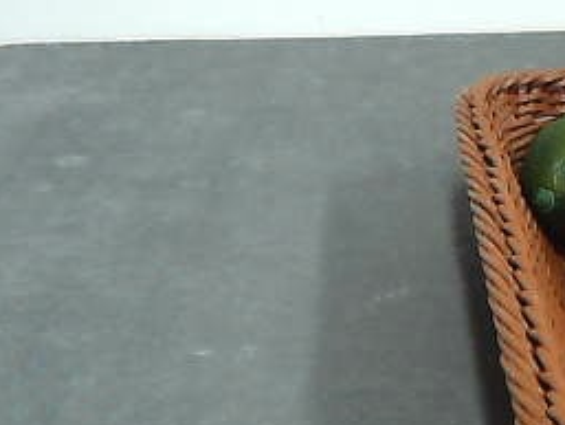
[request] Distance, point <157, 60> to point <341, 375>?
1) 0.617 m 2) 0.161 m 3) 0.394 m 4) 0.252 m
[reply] 3
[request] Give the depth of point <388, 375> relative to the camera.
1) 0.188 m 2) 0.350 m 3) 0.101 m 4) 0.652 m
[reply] 2
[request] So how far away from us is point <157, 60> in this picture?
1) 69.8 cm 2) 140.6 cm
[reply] 1
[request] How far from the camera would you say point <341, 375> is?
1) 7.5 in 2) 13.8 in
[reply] 2
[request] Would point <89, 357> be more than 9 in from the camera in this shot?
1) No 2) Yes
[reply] 2
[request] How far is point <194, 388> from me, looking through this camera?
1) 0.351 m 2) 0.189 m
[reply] 1
